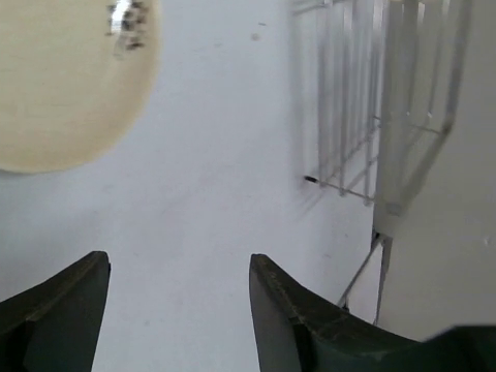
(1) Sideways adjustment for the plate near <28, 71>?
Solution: 0.077 m to the left.
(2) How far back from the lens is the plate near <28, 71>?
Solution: 0.201 m.
